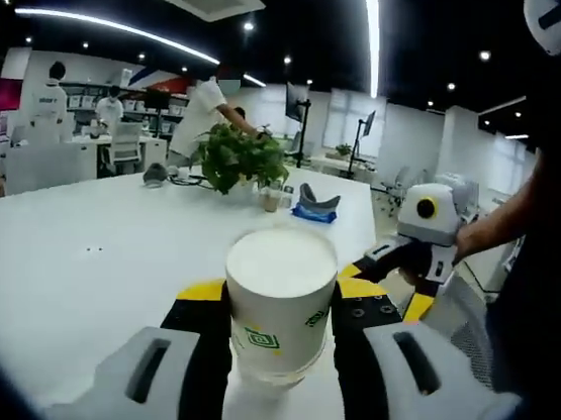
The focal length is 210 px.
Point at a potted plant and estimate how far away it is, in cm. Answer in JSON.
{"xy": [236, 159], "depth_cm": 74.2}
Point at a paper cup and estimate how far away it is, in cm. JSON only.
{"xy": [280, 268], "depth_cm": 8.6}
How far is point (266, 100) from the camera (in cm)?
586.8
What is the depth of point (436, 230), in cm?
18.6
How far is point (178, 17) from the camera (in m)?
2.57
